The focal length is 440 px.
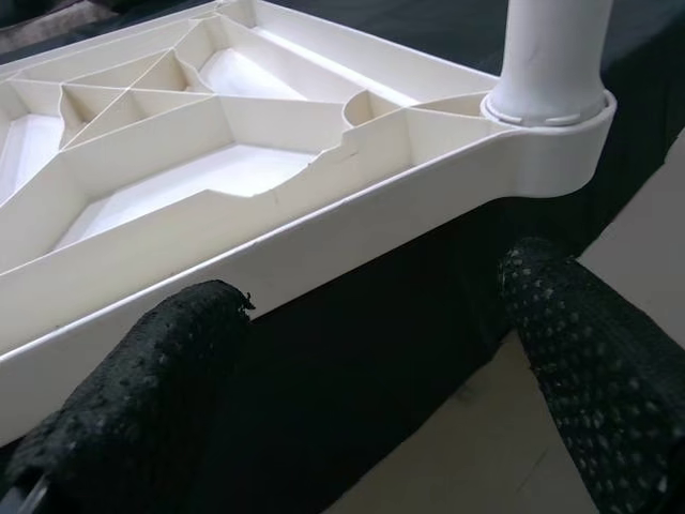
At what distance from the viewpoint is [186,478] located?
7.0 cm

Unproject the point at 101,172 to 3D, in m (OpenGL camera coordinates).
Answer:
(-0.135, 0.046, -0.235)

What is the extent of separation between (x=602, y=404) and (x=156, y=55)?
364 mm

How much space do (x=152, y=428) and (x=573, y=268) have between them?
0.077 metres

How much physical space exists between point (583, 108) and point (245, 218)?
141mm

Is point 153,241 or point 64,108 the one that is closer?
point 153,241

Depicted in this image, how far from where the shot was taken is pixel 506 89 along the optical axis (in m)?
0.180

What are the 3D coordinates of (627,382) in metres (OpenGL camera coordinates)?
(0.040, -0.018, -0.063)

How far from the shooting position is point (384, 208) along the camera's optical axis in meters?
0.159

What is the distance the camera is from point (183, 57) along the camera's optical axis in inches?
13.38

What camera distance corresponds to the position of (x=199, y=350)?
0.250 ft

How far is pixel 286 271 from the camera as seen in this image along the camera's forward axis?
0.149 m

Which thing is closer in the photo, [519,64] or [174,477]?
[174,477]

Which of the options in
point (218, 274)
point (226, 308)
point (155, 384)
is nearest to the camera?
point (155, 384)

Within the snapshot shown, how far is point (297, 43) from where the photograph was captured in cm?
36.6

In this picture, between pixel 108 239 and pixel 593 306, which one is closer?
pixel 593 306

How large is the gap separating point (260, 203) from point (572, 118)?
128 mm

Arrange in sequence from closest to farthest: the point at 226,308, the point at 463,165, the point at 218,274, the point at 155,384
1. the point at 155,384
2. the point at 226,308
3. the point at 218,274
4. the point at 463,165

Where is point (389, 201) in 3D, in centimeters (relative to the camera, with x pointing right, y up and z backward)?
(1.4, 2.0, -15.8)

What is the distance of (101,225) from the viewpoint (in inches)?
8.62

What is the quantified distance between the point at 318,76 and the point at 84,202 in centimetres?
15.8

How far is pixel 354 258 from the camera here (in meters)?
0.163

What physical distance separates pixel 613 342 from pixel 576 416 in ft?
0.052
